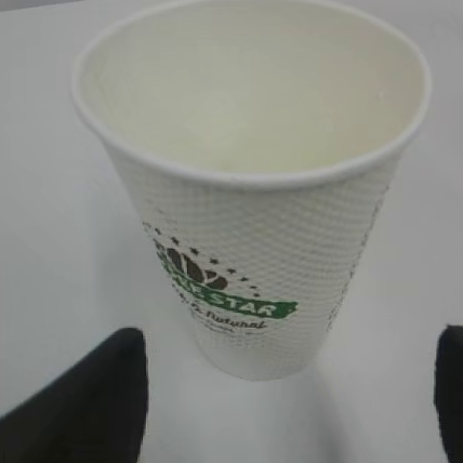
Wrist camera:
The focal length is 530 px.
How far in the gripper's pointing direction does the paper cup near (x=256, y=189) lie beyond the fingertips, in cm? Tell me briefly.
The along-axis distance from the fingertips to the paper cup near (x=256, y=189) works out to 0.5cm.
